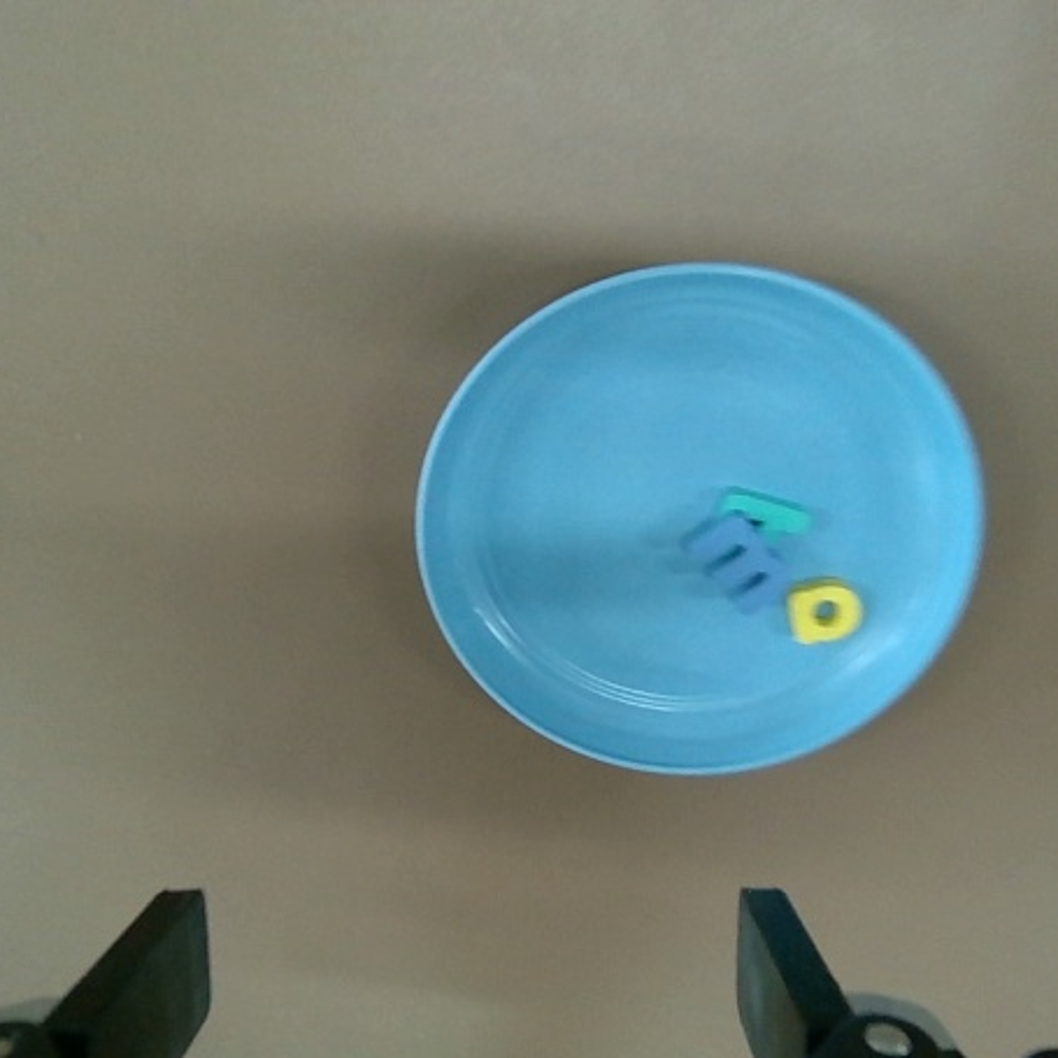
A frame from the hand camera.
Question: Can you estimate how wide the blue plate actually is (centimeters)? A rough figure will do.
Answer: 20 cm

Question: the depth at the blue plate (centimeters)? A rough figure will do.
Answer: 33 cm

